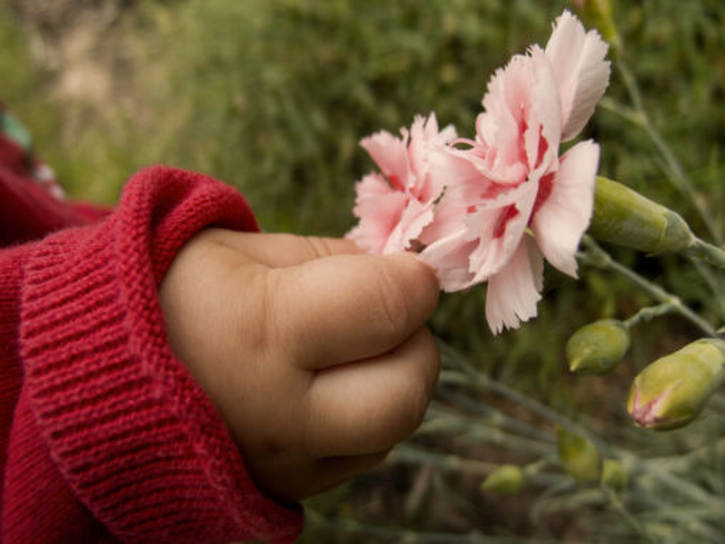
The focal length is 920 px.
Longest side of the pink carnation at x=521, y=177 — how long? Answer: 48 mm
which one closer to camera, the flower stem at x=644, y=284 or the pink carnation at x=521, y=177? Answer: The pink carnation
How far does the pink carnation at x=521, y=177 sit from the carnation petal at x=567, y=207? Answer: 9 mm
